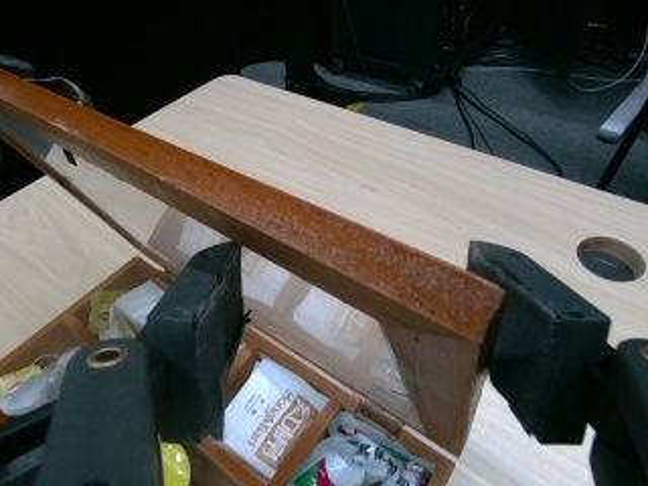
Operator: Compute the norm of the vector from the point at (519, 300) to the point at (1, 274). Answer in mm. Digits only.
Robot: 468
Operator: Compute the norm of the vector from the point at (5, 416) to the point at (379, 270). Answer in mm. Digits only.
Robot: 280
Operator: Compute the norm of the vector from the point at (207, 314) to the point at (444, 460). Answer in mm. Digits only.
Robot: 193
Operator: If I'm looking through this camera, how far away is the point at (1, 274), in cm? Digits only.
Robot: 40.2
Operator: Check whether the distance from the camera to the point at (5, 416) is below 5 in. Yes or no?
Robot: no
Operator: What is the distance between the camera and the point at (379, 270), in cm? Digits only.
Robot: 7.6
